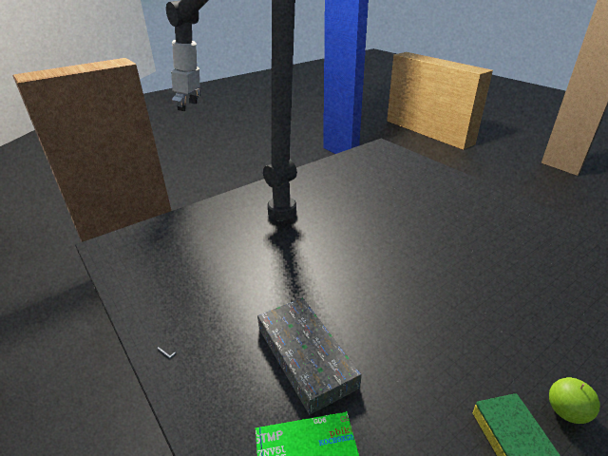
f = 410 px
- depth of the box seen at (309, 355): 66 cm
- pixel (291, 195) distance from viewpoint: 116 cm
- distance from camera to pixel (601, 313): 77 cm
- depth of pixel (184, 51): 109 cm
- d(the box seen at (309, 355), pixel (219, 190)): 218 cm
